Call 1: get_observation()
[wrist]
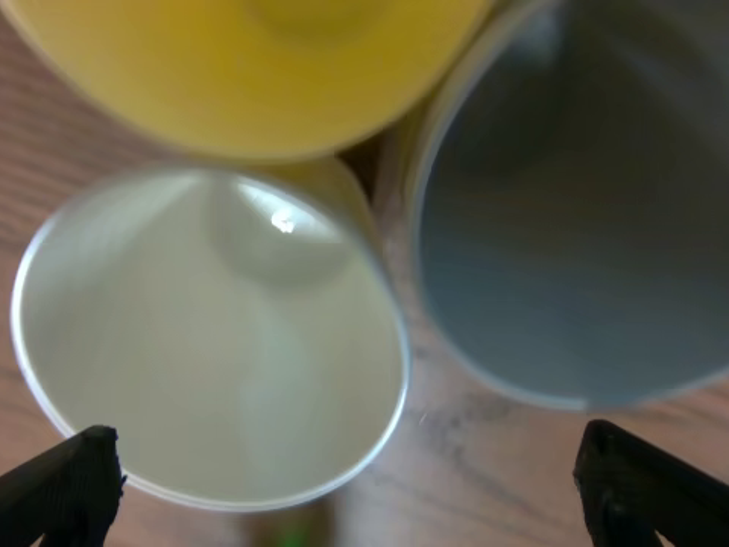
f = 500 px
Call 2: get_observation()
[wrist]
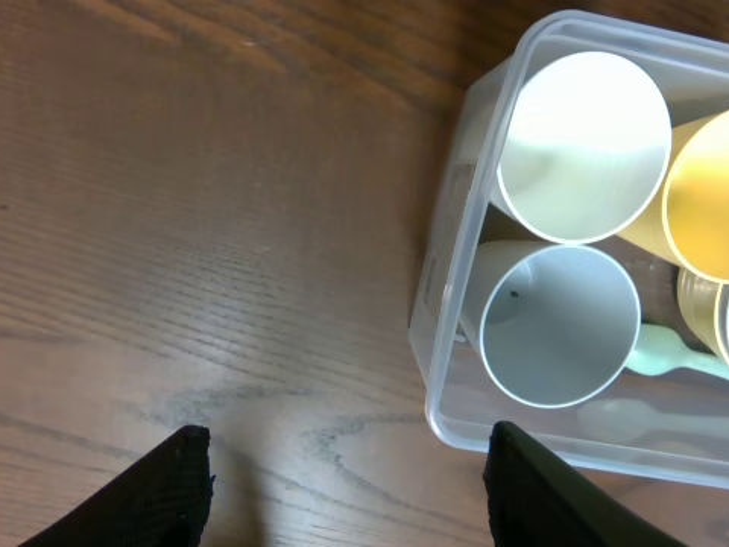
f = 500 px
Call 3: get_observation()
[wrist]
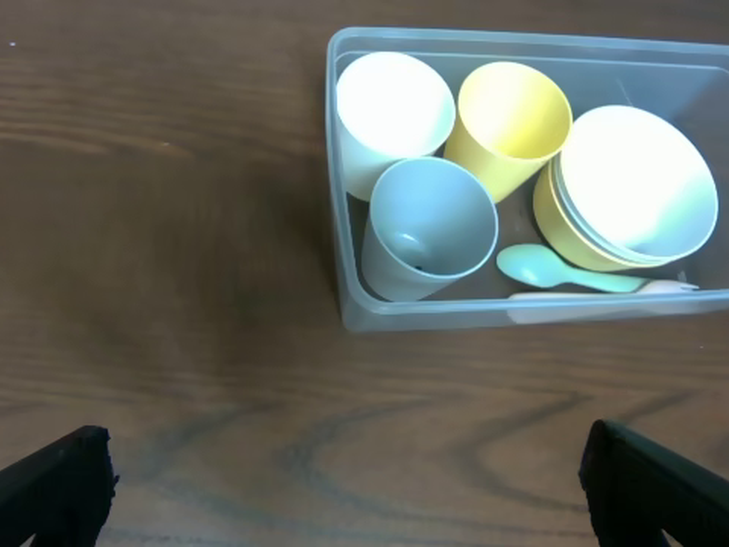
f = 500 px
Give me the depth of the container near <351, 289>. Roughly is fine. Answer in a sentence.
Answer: The container near <351, 289> lies at roughly 25 centimeters from the camera.
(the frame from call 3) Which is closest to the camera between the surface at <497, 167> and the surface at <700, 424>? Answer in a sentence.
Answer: Of the surface at <497, 167> and the surface at <700, 424>, the camera is closer to the surface at <497, 167>.
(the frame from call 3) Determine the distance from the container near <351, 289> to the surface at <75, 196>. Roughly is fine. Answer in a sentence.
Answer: The segment joining the container near <351, 289> and the surface at <75, 196> has a length of 23 centimeters.
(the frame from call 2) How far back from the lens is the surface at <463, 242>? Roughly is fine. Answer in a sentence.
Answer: From the look of it, the surface at <463, 242> is 21 centimeters from the camera.
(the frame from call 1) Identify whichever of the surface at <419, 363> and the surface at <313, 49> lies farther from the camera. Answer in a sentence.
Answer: Given the surface at <419, 363> and the surface at <313, 49>, the farther one from the lens is the surface at <419, 363>.
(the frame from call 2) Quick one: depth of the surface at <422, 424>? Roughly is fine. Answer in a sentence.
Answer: From the look of it, the surface at <422, 424> is 33 centimeters from the camera.
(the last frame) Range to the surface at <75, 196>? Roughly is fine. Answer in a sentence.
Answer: From where the picture was taken, the surface at <75, 196> is about 34 centimeters away.
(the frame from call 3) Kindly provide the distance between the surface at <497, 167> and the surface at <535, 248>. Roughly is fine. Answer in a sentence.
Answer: From the surface at <497, 167> to the surface at <535, 248> it is 9 centimeters.
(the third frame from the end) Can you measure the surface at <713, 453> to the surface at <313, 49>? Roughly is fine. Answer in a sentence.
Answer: The Euclidean distance from the surface at <713, 453> to the surface at <313, 49> measures 22 centimeters.
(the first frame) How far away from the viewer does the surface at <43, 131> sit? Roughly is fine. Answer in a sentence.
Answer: The estimated depth of the surface at <43, 131> from the camera is 16 centimeters.
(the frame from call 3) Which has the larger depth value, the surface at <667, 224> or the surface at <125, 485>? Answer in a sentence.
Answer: Of the surface at <667, 224> and the surface at <125, 485>, the one with the larger depth is the surface at <667, 224>.
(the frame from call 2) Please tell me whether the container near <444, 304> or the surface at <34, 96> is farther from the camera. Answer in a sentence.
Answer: Of the container near <444, 304> and the surface at <34, 96>, the one with the larger depth is the surface at <34, 96>.
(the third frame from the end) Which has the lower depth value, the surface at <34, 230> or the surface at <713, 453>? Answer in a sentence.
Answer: Comparing the surface at <34, 230> with the surface at <713, 453>, the nearer to the camera is the surface at <34, 230>.
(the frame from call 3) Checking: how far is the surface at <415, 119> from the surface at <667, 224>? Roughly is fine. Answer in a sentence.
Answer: Measured point to point, the surface at <415, 119> and the surface at <667, 224> are 20 centimeters apart.
